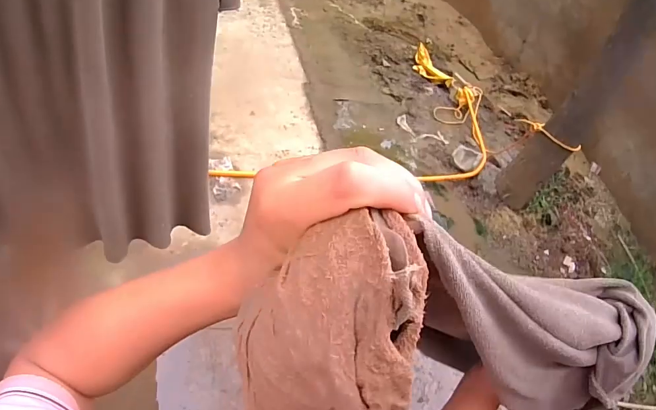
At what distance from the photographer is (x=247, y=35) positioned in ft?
10.092

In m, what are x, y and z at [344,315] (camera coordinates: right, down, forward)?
(0.007, 0.045, 0.161)

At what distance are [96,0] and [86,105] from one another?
0.482 ft

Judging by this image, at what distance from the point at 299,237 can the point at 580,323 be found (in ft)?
0.704

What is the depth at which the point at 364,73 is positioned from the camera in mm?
3115

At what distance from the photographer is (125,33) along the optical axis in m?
0.416

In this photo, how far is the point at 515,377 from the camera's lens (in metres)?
0.248

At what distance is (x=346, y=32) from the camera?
3.588 m

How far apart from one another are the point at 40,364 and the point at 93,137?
0.353m

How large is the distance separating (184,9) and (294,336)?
1.423 feet

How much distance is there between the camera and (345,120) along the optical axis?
274.1 cm

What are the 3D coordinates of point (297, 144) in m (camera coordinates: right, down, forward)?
(-0.172, -0.354, 2.349)

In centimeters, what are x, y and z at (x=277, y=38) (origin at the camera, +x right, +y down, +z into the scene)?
(-39.0, -136.4, 311.2)

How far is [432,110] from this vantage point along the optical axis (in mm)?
2926

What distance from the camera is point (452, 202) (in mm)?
2448

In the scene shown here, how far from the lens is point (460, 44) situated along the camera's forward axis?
4.102 metres
